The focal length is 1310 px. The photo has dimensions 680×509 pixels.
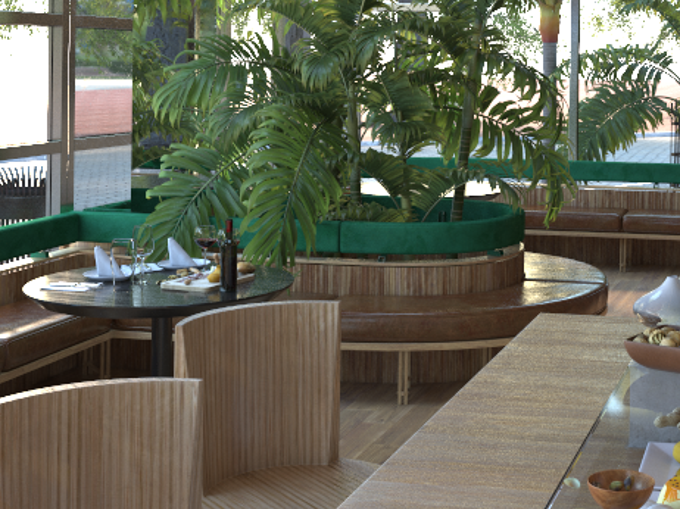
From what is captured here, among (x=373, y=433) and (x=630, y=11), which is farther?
(x=630, y=11)

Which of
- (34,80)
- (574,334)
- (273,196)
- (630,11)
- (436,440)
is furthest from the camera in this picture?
(630,11)

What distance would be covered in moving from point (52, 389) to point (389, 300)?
14.0 feet

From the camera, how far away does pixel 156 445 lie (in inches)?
107

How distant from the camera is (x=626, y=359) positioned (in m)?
3.04

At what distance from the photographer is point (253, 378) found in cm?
343

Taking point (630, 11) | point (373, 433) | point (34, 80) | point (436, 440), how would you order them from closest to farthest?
point (436, 440)
point (373, 433)
point (34, 80)
point (630, 11)

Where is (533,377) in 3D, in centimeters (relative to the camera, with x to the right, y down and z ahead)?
(42, 27, 290)

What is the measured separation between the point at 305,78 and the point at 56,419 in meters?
4.48

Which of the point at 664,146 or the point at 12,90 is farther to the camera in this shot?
the point at 664,146

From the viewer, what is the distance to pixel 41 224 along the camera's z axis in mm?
7247

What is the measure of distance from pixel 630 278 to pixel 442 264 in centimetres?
348

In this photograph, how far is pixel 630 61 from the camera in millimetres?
10658

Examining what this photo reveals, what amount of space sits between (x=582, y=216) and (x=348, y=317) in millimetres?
4193

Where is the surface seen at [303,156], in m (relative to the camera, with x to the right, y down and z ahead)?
(-0.19, -0.52, 7.12)

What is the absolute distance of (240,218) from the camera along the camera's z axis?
7268mm

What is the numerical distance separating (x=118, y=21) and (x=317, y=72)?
1255 millimetres

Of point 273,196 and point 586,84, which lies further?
point 586,84

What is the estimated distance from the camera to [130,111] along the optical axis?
296 inches

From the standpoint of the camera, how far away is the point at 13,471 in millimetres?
2599

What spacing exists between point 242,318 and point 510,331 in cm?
342

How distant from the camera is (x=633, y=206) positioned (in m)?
10.7

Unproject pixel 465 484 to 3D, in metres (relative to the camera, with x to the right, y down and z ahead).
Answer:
(0.21, 0.38, 2.23)
